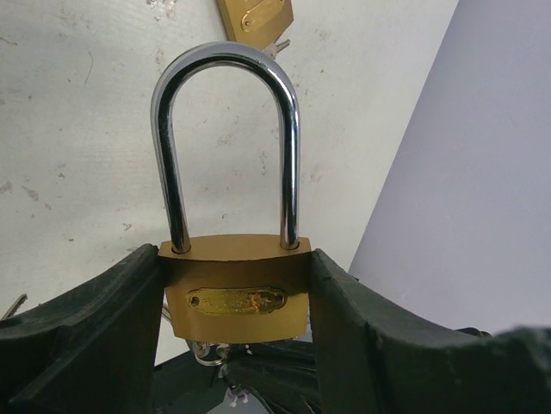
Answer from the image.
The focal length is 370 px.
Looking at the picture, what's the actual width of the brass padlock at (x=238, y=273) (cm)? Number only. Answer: 4.6
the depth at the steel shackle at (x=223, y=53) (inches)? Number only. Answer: 4.3
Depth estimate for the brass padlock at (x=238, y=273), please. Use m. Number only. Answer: 0.125
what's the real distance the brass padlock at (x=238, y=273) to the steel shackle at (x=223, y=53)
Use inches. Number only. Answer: 2.7
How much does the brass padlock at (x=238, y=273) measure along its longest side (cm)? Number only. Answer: 9.9
